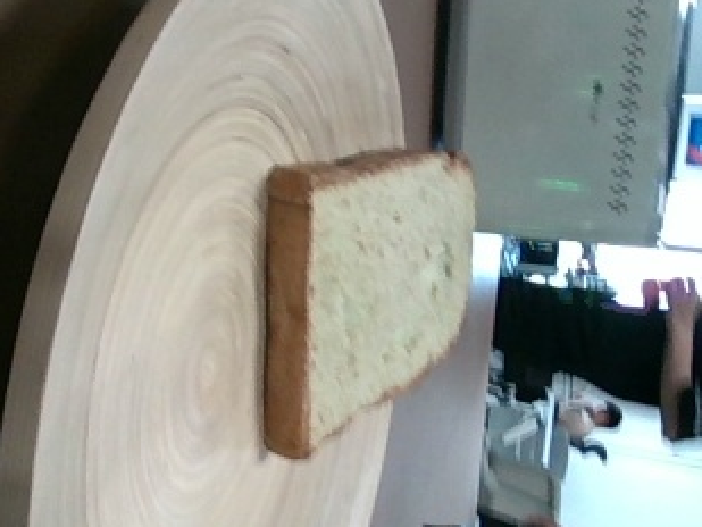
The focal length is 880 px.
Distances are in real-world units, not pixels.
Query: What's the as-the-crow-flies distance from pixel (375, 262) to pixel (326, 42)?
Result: 9.4 centimetres
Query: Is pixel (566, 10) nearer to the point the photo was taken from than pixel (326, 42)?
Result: no
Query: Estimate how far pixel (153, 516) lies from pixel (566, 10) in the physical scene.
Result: 53.6 centimetres
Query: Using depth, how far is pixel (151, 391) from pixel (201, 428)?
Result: 4.2 centimetres
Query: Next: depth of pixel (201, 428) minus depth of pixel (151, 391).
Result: 3.8 centimetres
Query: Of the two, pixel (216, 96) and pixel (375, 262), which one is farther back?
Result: pixel (375, 262)
